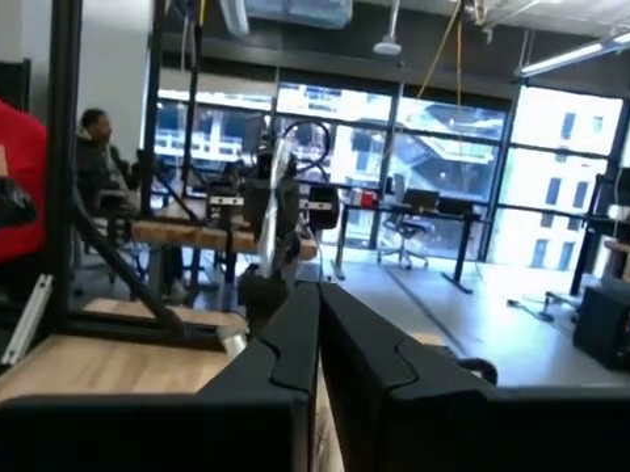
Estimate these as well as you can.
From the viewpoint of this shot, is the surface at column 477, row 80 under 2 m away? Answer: No
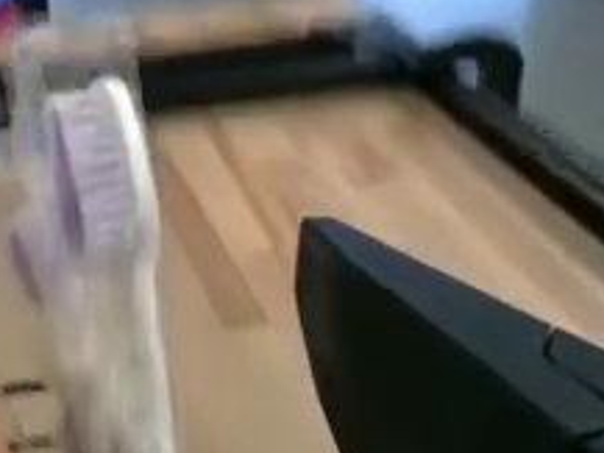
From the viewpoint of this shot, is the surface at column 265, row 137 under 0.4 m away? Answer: No
